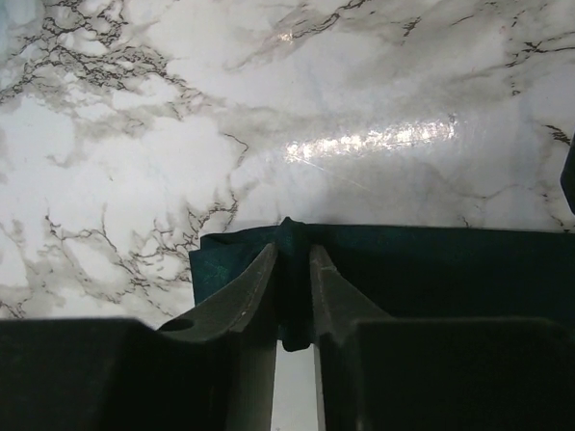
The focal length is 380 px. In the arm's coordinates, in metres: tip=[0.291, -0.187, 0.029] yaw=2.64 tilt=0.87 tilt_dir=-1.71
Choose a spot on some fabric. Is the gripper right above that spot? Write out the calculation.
Fabric: at (416, 272)
Going straight down, the gripper lands at: (311, 247)
Error right in the image ~ 0.046 m
Error up in the image ~ -0.005 m
Image right, in the arm's axes = (cos(yaw), sin(yaw)) = (cos(2.64), sin(2.64)) = (-0.877, 0.481)
Image up, in the arm's axes = (-sin(yaw), cos(yaw)) = (-0.481, -0.877)
Move = error right * image right + error up * image up = 0.046 * (-0.877, 0.481) + (-0.005) * (-0.481, -0.877) = (-0.038, 0.027) m
Target = tip + move = (0.291, -0.187) + (-0.038, 0.027) = (0.253, -0.160) m
Length of the move = sqrt((-0.038)**2 + 0.027**2) = 0.047 m
Lined up (within 0.02 m)? 0.047 >= 0.02, so no
